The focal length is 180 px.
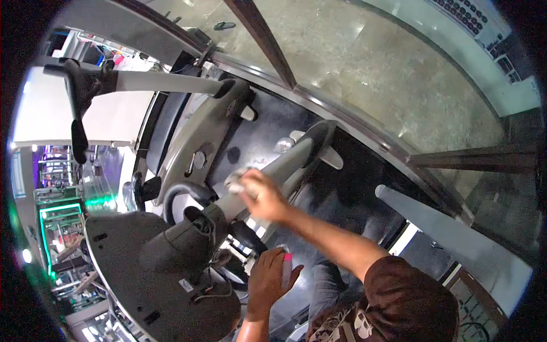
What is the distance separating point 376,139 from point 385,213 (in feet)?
1.89

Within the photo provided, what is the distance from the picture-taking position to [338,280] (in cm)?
65.1

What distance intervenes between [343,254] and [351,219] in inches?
41.67

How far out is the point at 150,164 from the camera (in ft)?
4.71

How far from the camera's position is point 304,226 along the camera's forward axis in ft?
1.17

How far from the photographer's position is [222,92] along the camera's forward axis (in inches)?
46.43

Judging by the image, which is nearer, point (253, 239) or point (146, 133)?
point (253, 239)

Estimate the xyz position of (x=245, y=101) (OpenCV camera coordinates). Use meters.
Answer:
(-0.303, -0.601, 1.393)

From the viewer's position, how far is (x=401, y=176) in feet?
3.54

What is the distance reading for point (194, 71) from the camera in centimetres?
133.9

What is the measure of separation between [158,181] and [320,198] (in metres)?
1.21

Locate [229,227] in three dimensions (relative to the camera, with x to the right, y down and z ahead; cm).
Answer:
(-12.0, 12.7, 37.9)

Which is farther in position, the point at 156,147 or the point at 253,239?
the point at 156,147

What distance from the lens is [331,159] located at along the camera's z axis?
121.4cm

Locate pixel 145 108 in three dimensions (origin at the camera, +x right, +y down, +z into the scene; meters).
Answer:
(-1.304, -0.608, 1.227)

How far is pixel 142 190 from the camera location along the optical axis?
0.90m

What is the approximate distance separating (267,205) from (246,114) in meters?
1.19

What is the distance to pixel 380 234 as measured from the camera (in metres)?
1.19

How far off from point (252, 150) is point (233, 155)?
0.587 ft

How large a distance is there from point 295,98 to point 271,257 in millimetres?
1111
